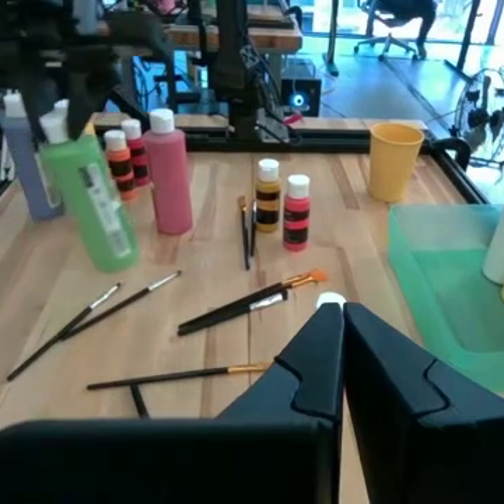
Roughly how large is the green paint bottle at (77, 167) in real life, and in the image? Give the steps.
Real size ≈ 16.1 cm
Opposite edges: (51, 114), (127, 266)
Size in pixels = √((127 - 51)² + (266 - 114)²) = 170 px
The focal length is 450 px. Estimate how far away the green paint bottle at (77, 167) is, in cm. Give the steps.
Distance from the camera = focal length · real size / size in pixels = 450 · 16.1 / 170 = 42.6 cm
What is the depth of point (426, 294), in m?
0.47
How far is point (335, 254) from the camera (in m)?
0.61
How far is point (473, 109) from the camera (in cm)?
252.5
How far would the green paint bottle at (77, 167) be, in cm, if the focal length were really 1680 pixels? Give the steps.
Distance from the camera = focal length · real size / size in pixels = 1680 · 16.1 / 170 = 159.1 cm
